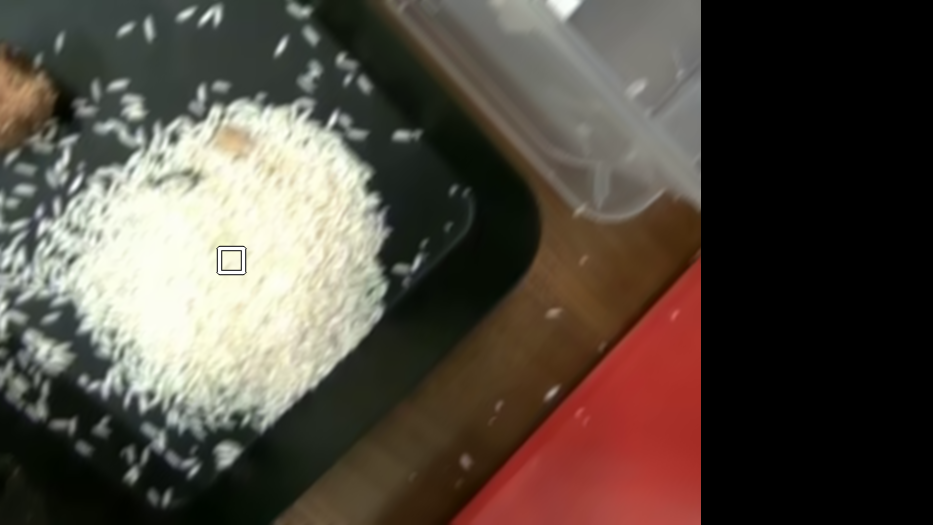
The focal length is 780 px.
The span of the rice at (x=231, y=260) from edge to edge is 109 mm.
